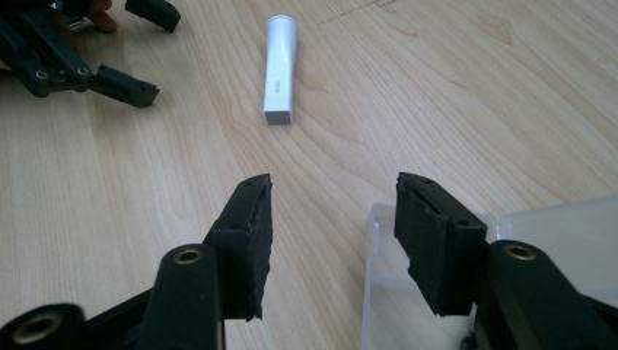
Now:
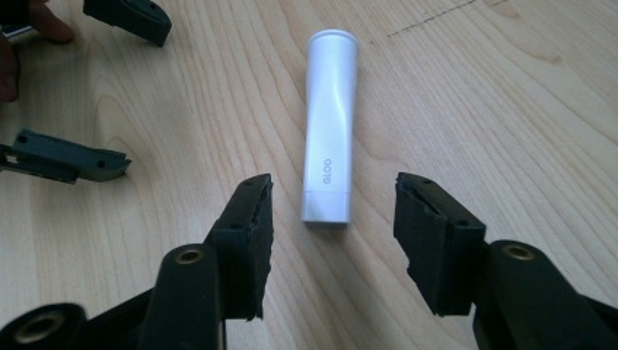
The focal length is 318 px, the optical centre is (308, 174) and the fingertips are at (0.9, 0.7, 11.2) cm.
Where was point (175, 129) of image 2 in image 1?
[184, 78]
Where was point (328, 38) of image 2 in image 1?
[278, 20]
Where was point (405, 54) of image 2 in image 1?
[328, 33]
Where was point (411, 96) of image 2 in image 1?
[331, 56]
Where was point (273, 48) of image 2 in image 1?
[246, 32]
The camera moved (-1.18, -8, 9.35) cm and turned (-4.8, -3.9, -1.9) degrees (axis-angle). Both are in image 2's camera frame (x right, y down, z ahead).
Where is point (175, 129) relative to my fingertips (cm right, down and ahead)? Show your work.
Same point in image 1: (184, 78)
Lens distortion: small
Corrected for the turn = (184, 78) rotated by (4.8, 3.9, 1.9) degrees = (209, 47)
Disparity in y = 47 - 129 = -82 px
Pixels from centre = 47 - 174 = -127 px
Depth = (focal length * move down - pixels from centre * move ahead) / disparity = (318 * (-8) - (-127) * 9.35) / (-82) = (-2544 - (-1187.45)) / (-82) = -1356.55 / (-82) = 16.5 cm
Right of the camera = (x - centre x) * depth / focal length = (175 - 308) * 16.5 / 318 = -6.9 cm
Down from the camera = (y - centre y) * depth / focal length = (129 - 174) * 16.5 / 318 = -2.3 cm
Offset = (right, down, depth) - fingertips = (-6.9, -2.3, 16.5) - (0.9, 0.7, 11.2) = (-7.8, -3.0, 5.3) cm
Between the fingers? no
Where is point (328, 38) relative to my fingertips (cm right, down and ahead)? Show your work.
Same point in image 1: (278, 20)
Lens distortion: small
Corrected for the turn = (278, 20) rotated by (4.8, 3.9, 1.9) degrees = (305, -14)
Disparity in y = -14 - 38 = -52 px
Pixels from centre = -14 - 174 = -188 px
Depth = (focal length * move down - pixels from centre * move ahead) / disparity = (318 * (-8) - (-188) * 9.35) / (-52) = (-2544 - (-1757.8)) / (-52) = -786.2 / (-52) = 15.1 cm
Right of the camera = (x - centre x) * depth / focal length = (328 - 308) * 15.1 / 318 = 0.9 cm
Down from the camera = (y - centre y) * depth / focal length = (38 - 174) * 15.1 / 318 = -6.5 cm
Offset = (right, down, depth) - fingertips = (0.9, -6.5, 15.1) - (0.9, 0.7, 11.2) = (0.0, -7.2, 3.9) cm
Between the fingers? no
